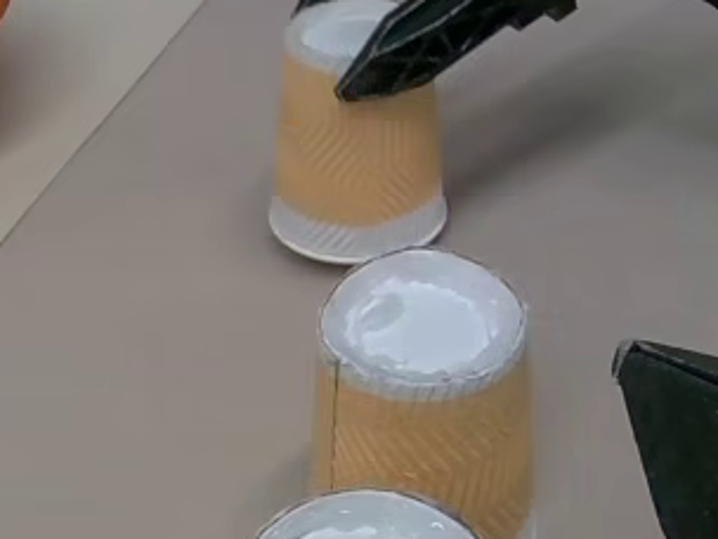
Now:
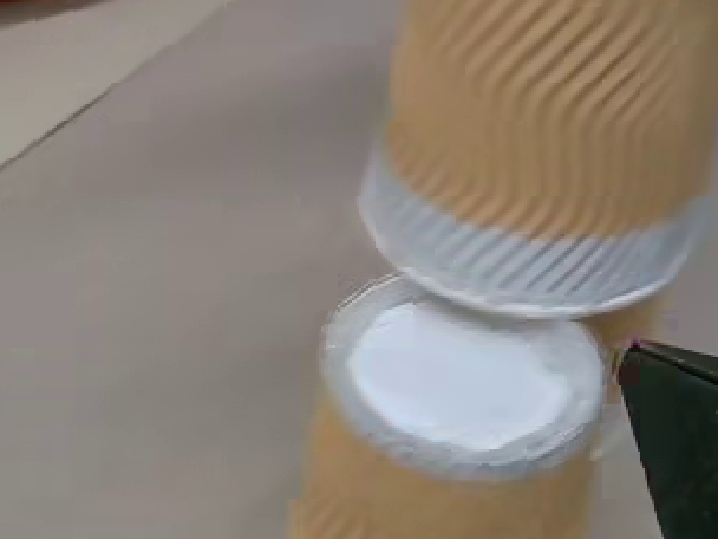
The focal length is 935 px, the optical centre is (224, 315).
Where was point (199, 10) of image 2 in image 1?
[40, 177]
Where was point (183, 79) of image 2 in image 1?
[38, 257]
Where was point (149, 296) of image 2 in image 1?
[53, 511]
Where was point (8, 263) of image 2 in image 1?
out of view
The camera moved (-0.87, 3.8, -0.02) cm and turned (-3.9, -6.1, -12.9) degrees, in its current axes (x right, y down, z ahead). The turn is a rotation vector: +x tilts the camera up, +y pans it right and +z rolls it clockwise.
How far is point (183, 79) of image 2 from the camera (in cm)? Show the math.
Same point in image 1: (38, 257)
Lens distortion: small
Corrected for the turn = (38, 257) rotated by (3.9, 6.1, 12.9) degrees = (162, 166)
Disparity in y = 166 - 79 = 87 px
Pixels from centre = 166 - 315 = -149 px
Depth = (focal length * move down - pixels from centre * move ahead) / disparity = (935 * 3.8 - (-149) * (-0.02)) / 87 = (3553 - 2.98) / 87 = 3550.02 / 87 = 40.8 cm
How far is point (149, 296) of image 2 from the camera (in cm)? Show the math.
Same point in image 1: (53, 511)
Lens distortion: small
Corrected for the turn = (53, 511) rotated by (3.9, 6.1, 12.9) degrees = (124, 413)
Disparity in y = 413 - 296 = 117 px
Pixels from centre = 413 - 315 = 98 px
Depth = (focal length * move down - pixels from centre * move ahead) / disparity = (935 * 3.8 - 98 * (-0.02)) / 117 = (3553 - (-1.96)) / 117 = 3554.96 / 117 = 30.4 cm
